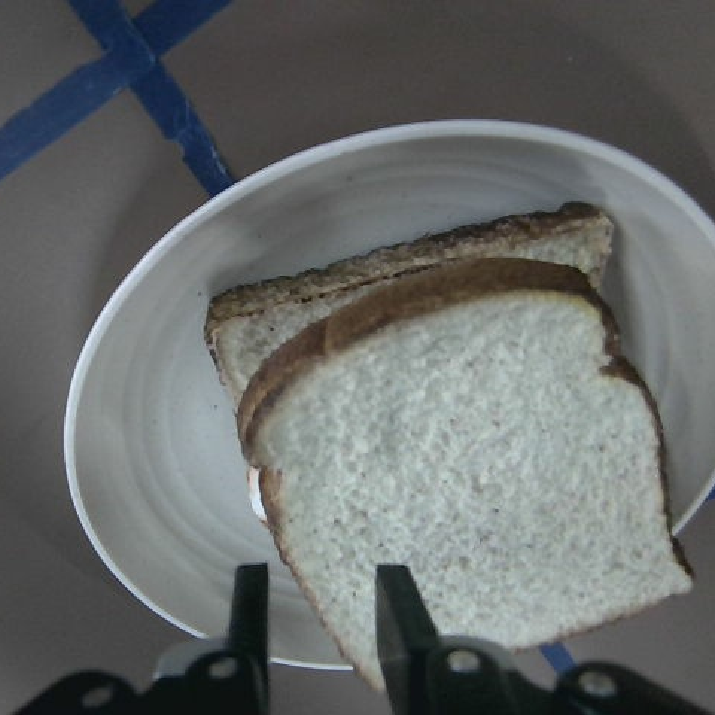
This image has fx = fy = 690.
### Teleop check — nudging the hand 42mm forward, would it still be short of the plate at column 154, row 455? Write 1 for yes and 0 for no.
1

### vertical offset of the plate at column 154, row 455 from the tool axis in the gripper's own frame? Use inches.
Up 0.9in

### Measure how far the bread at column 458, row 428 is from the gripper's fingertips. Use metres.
0.054m

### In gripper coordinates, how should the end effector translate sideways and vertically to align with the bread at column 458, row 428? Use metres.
Right 0.033m and up 0.041m

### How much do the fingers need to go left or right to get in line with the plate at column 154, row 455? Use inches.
Left 1.9in

